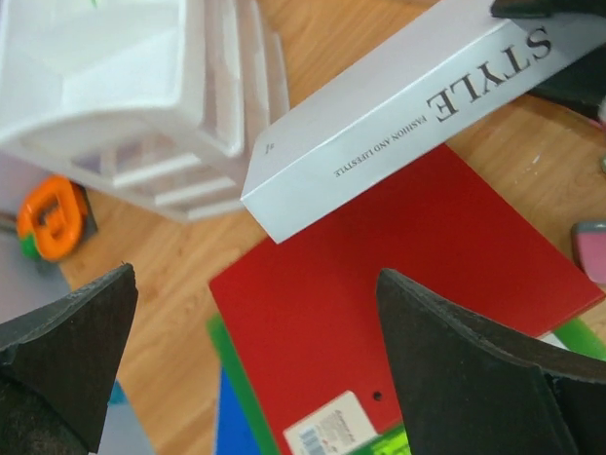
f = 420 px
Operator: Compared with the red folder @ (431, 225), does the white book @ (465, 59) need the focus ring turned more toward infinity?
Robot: no
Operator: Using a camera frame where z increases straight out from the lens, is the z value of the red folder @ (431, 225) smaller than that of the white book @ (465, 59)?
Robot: no
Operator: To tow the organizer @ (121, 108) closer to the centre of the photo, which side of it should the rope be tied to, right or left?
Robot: right
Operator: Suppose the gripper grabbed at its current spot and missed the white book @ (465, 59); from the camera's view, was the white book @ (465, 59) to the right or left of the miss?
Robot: right
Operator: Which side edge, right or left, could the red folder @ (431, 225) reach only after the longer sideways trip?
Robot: left
